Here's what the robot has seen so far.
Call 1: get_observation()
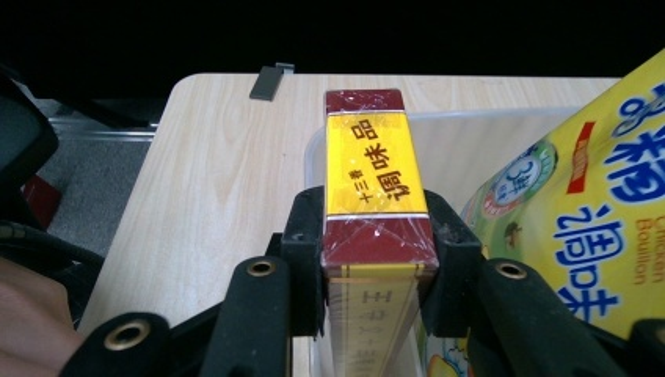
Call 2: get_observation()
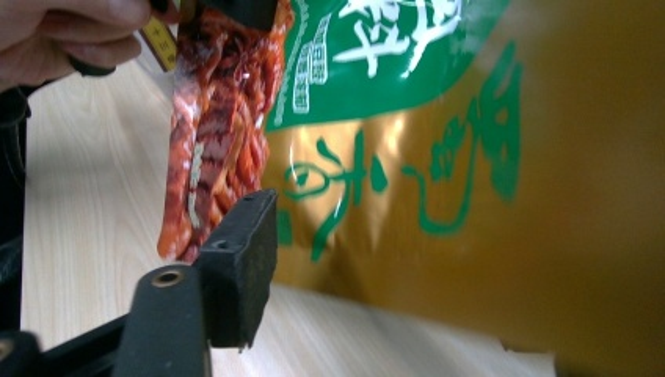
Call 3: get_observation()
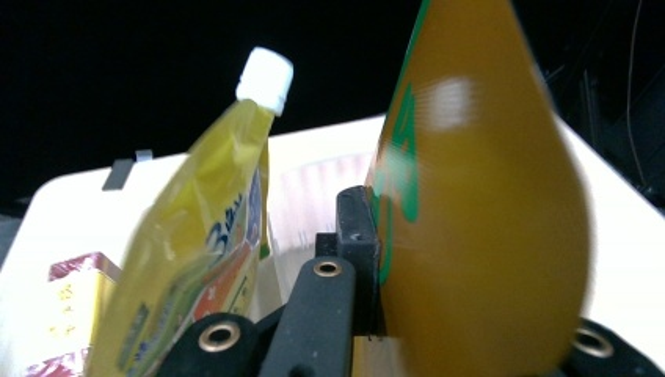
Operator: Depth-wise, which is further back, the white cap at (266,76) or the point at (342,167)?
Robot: Seen from the camera, of the white cap at (266,76) and the point at (342,167) the further one is the point at (342,167).
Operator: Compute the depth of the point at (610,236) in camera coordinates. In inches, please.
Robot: Along the camera's viewing axis, the point at (610,236) is 12 in out.
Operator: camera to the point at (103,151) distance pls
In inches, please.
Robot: The range from the camera to the point at (103,151) is 36 in.
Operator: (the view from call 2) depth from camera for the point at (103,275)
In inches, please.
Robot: Along the camera's viewing axis, the point at (103,275) is 9 in out.
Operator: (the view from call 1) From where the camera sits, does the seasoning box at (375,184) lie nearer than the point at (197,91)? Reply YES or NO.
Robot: YES
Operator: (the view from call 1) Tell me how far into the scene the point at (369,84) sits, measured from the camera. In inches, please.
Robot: The point at (369,84) is at a depth of 13 in.
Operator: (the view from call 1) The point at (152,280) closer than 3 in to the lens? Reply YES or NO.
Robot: NO
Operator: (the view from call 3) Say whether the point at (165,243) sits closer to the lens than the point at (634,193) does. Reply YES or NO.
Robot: YES
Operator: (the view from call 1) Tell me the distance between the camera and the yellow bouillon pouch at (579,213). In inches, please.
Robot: Measured from the camera, the yellow bouillon pouch at (579,213) is 4 in away.
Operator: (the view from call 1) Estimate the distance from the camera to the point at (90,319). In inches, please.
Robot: From where the picture was taken, the point at (90,319) is about 8 in away.
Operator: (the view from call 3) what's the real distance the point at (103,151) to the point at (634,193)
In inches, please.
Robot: Straight-line distance, the point at (103,151) to the point at (634,193): 43 in.
